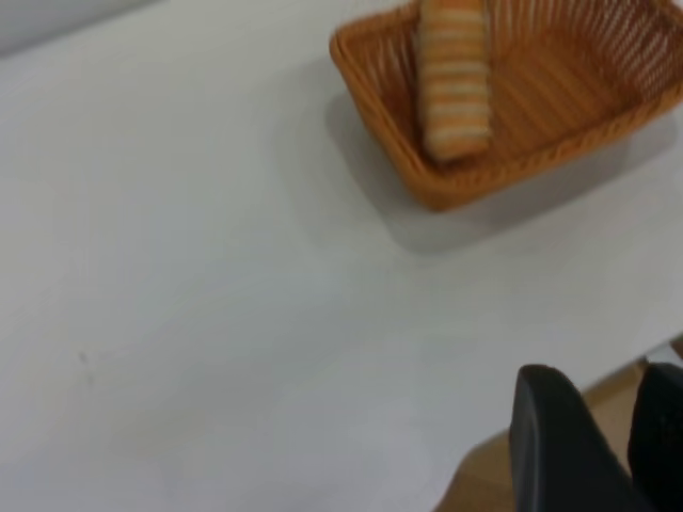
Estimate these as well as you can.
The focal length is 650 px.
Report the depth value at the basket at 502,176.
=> Approx. 46.8 cm.
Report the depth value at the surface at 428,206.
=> Approx. 55.4 cm.
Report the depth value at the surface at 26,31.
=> Approx. 66.5 cm.
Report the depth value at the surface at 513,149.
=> Approx. 58.6 cm.
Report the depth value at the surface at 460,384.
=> Approx. 49.6 cm.
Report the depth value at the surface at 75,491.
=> Approx. 46.4 cm.
